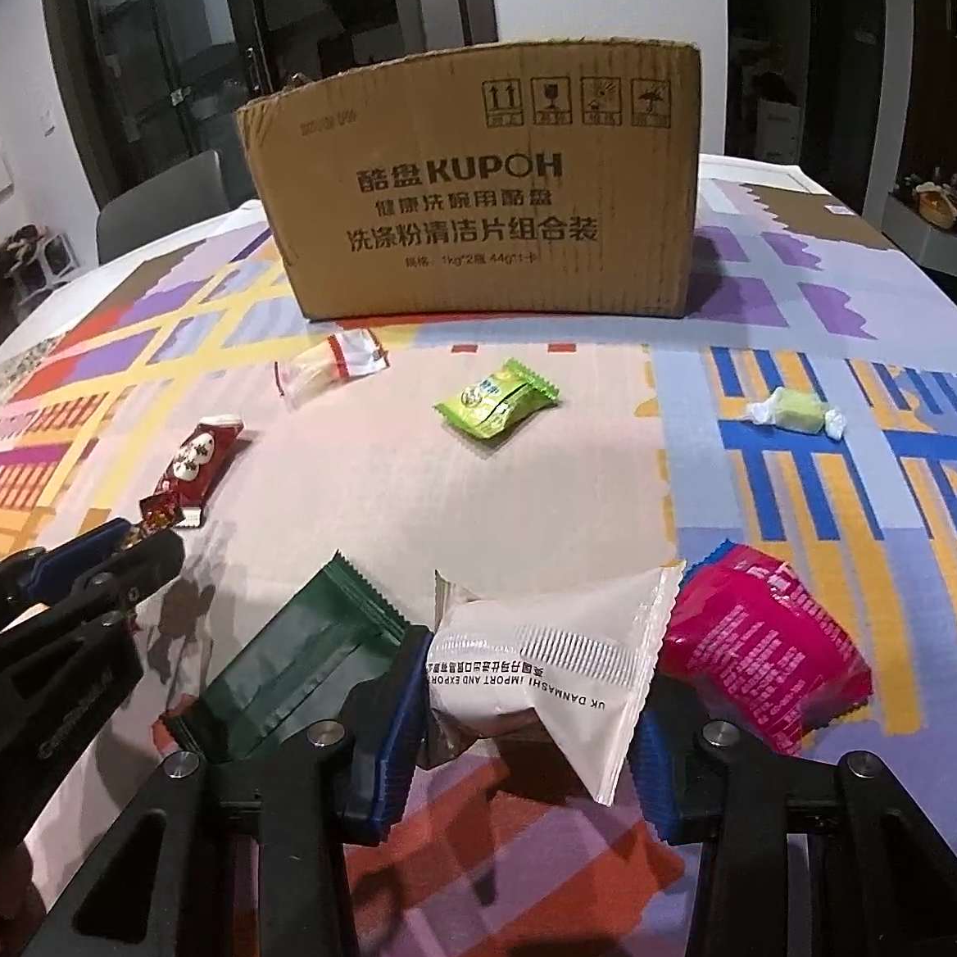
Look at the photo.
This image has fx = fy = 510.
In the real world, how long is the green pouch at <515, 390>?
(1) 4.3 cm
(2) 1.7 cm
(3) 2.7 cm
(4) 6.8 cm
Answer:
1
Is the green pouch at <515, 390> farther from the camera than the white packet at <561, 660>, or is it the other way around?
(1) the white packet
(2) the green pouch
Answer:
2
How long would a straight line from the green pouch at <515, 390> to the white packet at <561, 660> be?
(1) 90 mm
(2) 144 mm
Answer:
2
